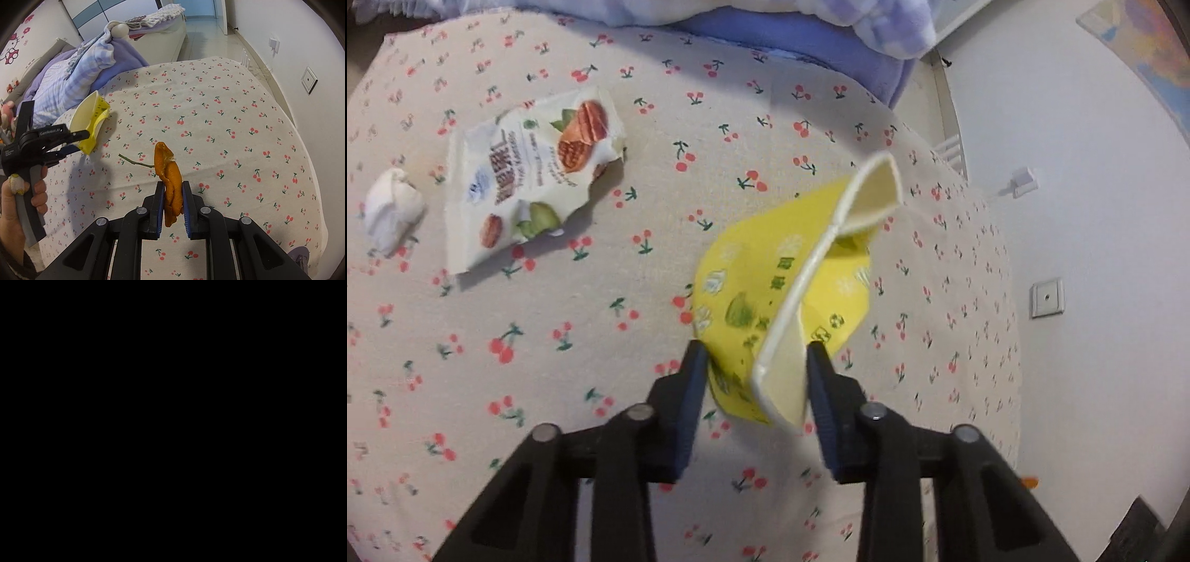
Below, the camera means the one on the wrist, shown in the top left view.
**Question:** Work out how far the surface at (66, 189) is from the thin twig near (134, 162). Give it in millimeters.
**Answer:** The distance is about 190 mm.

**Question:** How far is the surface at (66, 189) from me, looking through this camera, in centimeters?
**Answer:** Depth: 22.0 cm.

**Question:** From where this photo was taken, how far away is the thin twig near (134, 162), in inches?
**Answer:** 8.3 in or so.

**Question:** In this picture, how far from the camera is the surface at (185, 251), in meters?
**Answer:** Estimated at 0.142 m.

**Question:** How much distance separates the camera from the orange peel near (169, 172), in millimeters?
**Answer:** The depth is 119 mm.

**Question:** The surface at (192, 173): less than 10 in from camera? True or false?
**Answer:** true

